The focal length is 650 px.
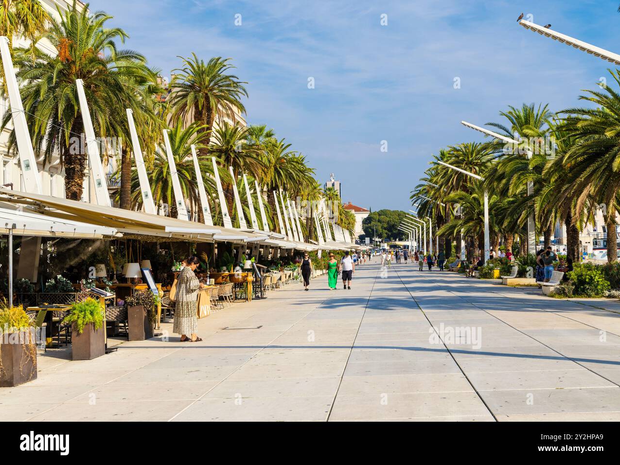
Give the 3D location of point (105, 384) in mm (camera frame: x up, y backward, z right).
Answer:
(-2050, -8765, -2754)

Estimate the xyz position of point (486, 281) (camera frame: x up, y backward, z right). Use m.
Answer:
(-2.68, -35.26, 9.59)

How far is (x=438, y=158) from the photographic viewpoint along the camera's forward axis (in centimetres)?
6709

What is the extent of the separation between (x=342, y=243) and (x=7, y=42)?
5020 centimetres

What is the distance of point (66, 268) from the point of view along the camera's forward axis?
19.0 m

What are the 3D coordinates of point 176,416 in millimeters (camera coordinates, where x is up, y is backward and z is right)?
(-1925, -6812, -1402)

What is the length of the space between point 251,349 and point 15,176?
99.3 feet

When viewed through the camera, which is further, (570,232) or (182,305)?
(570,232)

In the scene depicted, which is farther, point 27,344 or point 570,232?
point 570,232

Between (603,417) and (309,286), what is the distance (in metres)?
28.6

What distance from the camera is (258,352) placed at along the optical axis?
11.3 meters

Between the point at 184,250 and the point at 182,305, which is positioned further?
the point at 184,250

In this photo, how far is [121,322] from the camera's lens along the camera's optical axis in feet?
47.4

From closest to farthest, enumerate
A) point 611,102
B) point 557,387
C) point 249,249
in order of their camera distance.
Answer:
point 557,387 < point 611,102 < point 249,249

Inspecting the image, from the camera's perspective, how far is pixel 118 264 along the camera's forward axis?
20751 mm

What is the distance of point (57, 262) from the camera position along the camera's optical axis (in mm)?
19051

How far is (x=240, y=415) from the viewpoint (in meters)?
6.76

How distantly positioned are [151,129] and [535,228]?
20303 millimetres

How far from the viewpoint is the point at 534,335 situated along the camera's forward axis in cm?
1230

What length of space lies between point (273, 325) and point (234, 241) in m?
7.90

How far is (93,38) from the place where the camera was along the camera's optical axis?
78.9ft

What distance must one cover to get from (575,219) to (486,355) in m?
12.7
